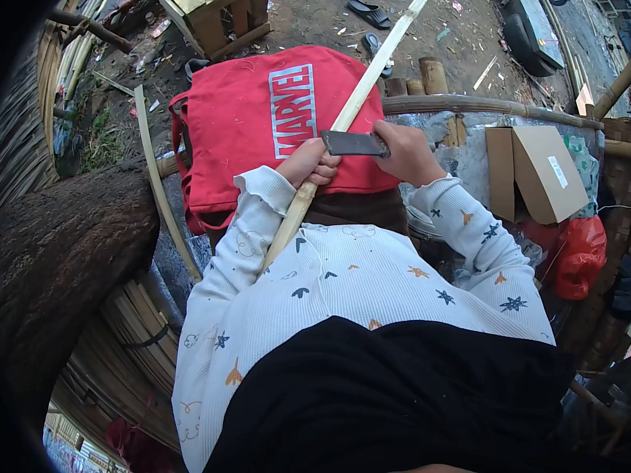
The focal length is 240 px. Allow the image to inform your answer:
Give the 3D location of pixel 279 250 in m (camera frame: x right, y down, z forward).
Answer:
(-0.057, 0.021, 0.373)

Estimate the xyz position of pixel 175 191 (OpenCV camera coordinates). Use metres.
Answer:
(-0.331, -0.101, 0.490)

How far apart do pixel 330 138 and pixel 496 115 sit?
583 mm

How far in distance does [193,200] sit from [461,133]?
2.050 ft

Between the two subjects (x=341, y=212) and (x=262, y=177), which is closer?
(x=262, y=177)

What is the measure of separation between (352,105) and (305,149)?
0.12 m

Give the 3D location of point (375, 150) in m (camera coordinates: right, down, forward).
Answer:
(0.077, -0.114, 0.298)

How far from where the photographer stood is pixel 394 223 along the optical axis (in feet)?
1.34

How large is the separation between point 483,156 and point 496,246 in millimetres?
370

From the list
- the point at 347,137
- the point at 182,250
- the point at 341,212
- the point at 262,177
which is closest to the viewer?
the point at 347,137

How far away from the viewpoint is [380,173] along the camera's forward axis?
385 mm

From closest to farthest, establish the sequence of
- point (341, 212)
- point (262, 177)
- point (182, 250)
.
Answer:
point (262, 177)
point (341, 212)
point (182, 250)

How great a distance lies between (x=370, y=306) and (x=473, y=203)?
0.795 ft

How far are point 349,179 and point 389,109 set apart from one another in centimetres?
23.8

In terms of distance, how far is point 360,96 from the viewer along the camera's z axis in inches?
14.47

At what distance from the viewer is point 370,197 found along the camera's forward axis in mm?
396

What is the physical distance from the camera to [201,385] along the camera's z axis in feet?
0.57

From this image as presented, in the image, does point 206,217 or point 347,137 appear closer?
point 347,137

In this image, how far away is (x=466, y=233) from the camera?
1.059 feet

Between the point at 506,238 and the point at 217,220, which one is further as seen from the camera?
the point at 217,220

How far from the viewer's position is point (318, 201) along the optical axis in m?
0.40

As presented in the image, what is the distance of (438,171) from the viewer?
1.068ft

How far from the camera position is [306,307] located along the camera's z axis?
8.91 inches
